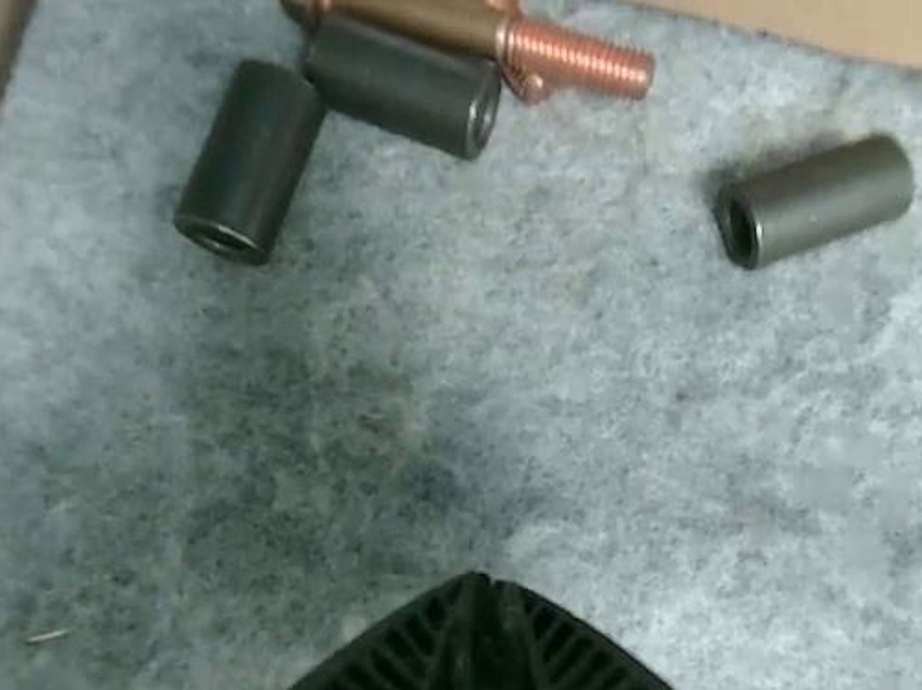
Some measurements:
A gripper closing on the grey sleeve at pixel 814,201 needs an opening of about 2 centimeters.
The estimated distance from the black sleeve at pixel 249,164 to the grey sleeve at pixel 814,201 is 11 centimeters.
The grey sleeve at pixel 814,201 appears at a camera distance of 16 centimeters.
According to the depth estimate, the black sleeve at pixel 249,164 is 15 centimeters from the camera.
